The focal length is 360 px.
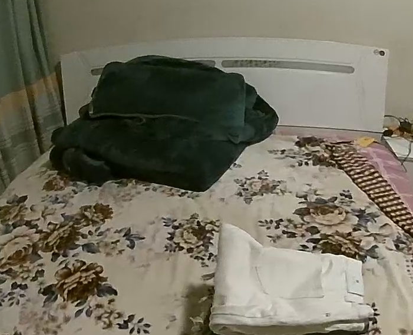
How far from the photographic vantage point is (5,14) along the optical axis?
151.3cm

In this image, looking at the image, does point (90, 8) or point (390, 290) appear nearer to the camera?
point (390, 290)

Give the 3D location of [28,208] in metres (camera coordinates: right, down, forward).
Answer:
(-0.674, 0.125, 1.262)

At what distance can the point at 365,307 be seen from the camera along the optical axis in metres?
0.634

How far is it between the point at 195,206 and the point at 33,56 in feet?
4.277

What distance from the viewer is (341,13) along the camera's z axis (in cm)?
174.0

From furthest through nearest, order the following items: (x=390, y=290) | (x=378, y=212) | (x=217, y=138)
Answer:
(x=217, y=138)
(x=378, y=212)
(x=390, y=290)

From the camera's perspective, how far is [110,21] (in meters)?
1.873

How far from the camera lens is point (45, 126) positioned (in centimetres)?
189.3

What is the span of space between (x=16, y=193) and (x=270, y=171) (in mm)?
1035

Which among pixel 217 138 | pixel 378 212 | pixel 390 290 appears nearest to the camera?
pixel 390 290

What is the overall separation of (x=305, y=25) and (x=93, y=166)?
127.9cm

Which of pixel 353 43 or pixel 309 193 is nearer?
pixel 309 193

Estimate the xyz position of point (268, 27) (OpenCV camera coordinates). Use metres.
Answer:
(0.310, -0.761, 1.825)

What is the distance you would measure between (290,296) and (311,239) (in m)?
0.392

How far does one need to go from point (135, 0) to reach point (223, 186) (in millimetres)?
1195

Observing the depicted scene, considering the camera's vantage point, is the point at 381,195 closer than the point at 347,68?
Yes

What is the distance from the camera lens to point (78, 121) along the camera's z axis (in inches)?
59.08

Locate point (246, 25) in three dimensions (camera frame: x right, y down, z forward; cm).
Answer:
(20.1, -76.8, 183.3)

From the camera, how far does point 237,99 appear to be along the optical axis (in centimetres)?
170.1

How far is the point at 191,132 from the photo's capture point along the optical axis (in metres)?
1.485

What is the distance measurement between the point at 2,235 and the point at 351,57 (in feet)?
5.911

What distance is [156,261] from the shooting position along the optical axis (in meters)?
0.970
